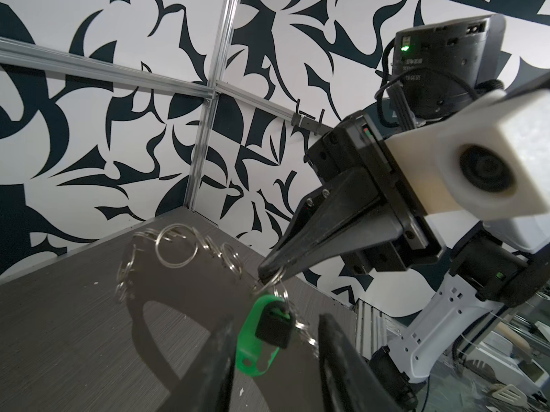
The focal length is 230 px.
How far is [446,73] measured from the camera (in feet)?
0.474

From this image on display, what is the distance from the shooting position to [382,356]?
18.28 inches

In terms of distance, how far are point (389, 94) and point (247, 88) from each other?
683 mm

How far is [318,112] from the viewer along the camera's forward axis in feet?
2.262

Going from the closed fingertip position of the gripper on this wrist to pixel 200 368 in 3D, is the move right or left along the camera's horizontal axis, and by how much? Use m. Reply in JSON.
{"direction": "left", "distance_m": 0.022}

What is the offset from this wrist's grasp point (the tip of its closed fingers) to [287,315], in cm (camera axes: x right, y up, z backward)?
(0.7, -0.5, -2.5)

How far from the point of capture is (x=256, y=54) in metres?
0.717

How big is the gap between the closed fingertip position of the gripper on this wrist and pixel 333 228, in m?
0.057

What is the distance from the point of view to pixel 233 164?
850 millimetres

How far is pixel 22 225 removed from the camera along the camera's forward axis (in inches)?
19.06

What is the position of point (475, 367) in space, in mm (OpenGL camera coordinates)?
(586, -441, -689)

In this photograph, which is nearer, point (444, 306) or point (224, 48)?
point (444, 306)

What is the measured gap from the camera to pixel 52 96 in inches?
17.10

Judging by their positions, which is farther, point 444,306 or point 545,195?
point 444,306

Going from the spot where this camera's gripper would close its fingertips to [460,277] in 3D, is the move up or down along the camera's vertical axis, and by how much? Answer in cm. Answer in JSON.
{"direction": "down", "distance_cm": 6.2}

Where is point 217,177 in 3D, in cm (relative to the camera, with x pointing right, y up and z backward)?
(-22.1, 10.6, -89.2)

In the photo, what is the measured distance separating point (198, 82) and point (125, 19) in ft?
0.879

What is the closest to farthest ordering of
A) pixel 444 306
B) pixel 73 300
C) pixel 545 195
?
pixel 545 195, pixel 444 306, pixel 73 300

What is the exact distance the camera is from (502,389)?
615 millimetres

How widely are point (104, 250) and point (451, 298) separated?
777 millimetres

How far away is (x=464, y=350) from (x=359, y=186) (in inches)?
33.52

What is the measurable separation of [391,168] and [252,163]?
70.7 centimetres

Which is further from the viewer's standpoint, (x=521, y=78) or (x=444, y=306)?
(x=521, y=78)

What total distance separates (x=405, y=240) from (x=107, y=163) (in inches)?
27.19

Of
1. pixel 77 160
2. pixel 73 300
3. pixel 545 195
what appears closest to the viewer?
pixel 545 195

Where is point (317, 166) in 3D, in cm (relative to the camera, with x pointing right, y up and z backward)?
(3.2, 2.8, -17.1)

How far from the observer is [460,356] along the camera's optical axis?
69.5cm
